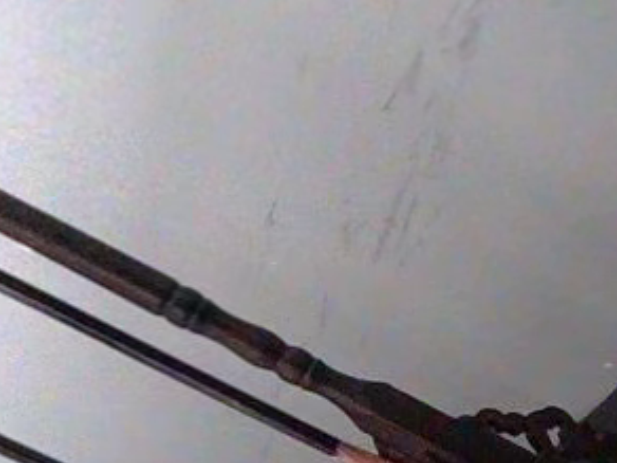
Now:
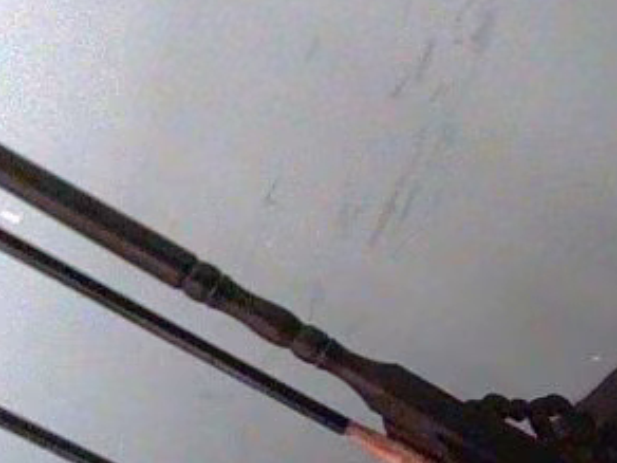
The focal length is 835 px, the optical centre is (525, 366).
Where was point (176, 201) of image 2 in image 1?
[181, 224]
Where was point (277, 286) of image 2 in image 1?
[286, 304]
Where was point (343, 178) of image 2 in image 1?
[342, 194]
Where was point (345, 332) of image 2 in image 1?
[349, 348]
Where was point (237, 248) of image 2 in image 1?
[244, 268]
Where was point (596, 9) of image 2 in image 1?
[582, 10]
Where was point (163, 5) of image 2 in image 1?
[153, 30]
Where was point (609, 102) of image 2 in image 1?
[602, 104]
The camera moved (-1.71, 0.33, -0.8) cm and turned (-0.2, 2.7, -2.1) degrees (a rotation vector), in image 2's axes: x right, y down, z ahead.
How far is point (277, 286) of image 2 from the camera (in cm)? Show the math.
Match in image 1: (286, 304)
Lens distortion: small
Corrected for the turn = (286, 304) rotated by (0.2, -2.7, 2.1) degrees = (245, 291)
Disparity in x = 245 - 277 = -32 px
Pixels from centre = 245 - 525 = -280 px
Depth = (focal length * move right - pixels from centre * move ahead) / disparity = (835 * (-1.71) - (-280) * (-0.8)) / (-32) = (-1427.85 - 224) / (-32) = -1651.85 / (-32) = 51.6 cm
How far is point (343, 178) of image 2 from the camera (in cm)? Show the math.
Match in image 1: (342, 194)
Lens distortion: small
Corrected for the turn = (342, 194) rotated by (0.2, -2.7, 2.1) degrees = (307, 182)
Disparity in x = 307 - 343 = -36 px
Pixels from centre = 307 - 525 = -218 px
Depth = (focal length * move right - pixels from centre * move ahead) / disparity = (835 * (-1.71) - (-218) * (-0.8)) / (-36) = (-1427.85 - 174.4) / (-36) = -1602.25 / (-36) = 44.5 cm
